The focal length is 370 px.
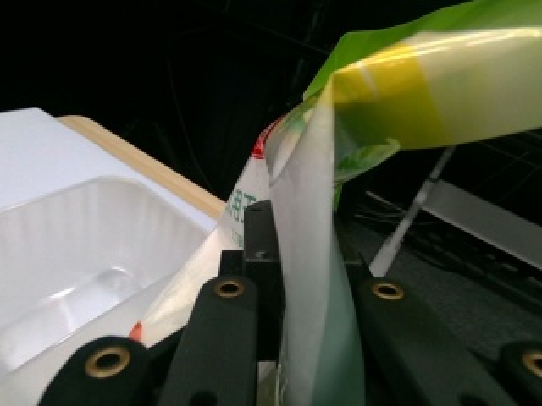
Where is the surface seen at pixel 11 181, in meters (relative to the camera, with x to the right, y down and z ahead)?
(-0.274, -0.022, 0.371)

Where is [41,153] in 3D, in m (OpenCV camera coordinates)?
(-0.276, -0.060, 0.425)

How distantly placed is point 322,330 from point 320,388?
1.0 centimetres

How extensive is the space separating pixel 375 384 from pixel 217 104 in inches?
54.80

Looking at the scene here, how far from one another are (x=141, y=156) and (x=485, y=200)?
1.385m

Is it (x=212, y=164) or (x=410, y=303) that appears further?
(x=212, y=164)

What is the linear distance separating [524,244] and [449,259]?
363 millimetres

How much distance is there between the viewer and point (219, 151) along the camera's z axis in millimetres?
1464

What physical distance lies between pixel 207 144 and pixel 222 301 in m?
1.453

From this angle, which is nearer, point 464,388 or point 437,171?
point 464,388

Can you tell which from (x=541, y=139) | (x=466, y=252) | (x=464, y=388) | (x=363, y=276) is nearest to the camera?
(x=464, y=388)

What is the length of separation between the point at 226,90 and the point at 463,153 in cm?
98.2

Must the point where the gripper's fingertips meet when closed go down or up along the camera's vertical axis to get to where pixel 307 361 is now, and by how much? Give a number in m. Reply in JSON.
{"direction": "down", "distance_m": 0.022}

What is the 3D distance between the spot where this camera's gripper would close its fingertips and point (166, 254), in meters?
0.191

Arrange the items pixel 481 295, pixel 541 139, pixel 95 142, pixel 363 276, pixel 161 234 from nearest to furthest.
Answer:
pixel 363 276 < pixel 161 234 < pixel 95 142 < pixel 541 139 < pixel 481 295

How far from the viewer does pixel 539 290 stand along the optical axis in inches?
69.32

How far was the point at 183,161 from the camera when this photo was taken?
5.045ft

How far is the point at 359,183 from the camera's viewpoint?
1.400 m

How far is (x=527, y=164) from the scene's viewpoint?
146.6cm

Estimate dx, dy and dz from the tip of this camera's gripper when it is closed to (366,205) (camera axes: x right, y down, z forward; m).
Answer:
(0.483, 0.006, 1.802)

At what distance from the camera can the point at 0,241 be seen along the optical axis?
0.222m

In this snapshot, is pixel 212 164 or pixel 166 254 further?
pixel 212 164

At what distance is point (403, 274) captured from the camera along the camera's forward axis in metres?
1.596

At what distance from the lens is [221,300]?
0.222 ft

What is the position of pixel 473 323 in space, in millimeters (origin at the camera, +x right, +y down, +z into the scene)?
(783, 471, 1468)

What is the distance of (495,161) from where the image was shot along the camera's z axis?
150.9cm

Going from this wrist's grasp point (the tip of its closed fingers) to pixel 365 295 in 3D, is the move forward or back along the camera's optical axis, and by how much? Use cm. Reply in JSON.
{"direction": "back", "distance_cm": 4.3}
